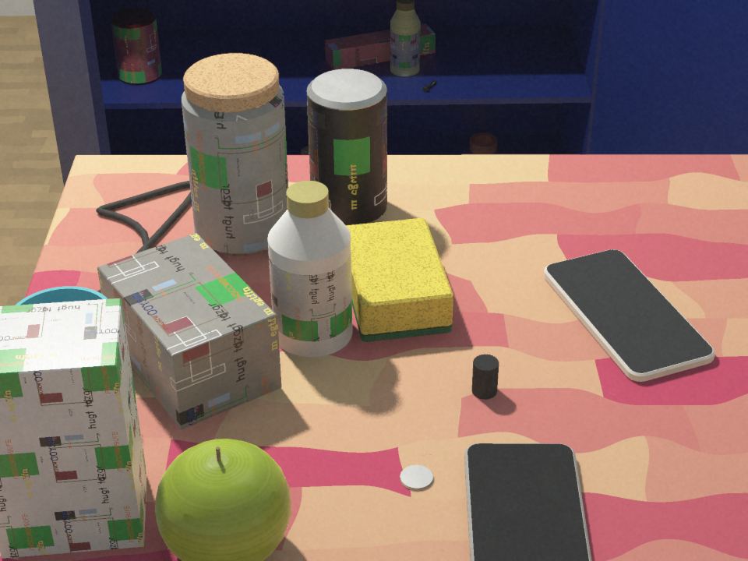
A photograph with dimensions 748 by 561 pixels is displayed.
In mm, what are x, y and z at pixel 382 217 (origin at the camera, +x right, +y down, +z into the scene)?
(8, -54, 1179)

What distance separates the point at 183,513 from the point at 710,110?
1333 mm

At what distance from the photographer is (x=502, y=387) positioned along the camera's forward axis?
997 mm

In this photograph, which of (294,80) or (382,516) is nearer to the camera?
(382,516)

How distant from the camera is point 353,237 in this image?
1.091 meters

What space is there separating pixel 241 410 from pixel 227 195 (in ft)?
0.653

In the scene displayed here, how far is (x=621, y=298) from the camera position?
1.071m

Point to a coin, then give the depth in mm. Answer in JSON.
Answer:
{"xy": [416, 477], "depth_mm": 920}

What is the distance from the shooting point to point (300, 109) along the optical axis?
8.415 ft

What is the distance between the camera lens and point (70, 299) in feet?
3.196

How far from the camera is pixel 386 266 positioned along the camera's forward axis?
1.058m

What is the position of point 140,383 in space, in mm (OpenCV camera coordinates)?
(-172, 76, 1003)

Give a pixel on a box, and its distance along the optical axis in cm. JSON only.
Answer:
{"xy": [68, 431], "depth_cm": 80.9}

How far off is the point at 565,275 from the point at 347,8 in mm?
1448

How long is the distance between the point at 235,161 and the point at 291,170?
0.566 feet

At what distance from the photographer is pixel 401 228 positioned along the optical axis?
3.609 ft

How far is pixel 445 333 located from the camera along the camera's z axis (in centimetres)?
104.9

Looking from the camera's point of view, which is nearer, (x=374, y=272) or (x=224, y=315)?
(x=224, y=315)

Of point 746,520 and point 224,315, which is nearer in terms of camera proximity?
point 746,520
